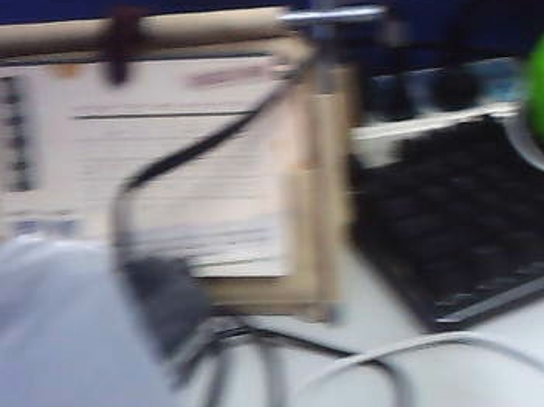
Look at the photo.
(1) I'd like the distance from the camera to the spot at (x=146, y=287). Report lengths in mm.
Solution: The depth is 339mm.
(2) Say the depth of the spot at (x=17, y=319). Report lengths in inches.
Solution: 13.7in or so.
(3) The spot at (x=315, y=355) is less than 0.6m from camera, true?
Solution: yep
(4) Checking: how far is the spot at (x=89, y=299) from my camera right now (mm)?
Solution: Approximately 321mm.
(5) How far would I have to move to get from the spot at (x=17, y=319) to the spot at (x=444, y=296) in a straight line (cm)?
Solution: About 20.5cm apart.
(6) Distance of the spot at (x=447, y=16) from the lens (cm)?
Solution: It's 51.6cm away.
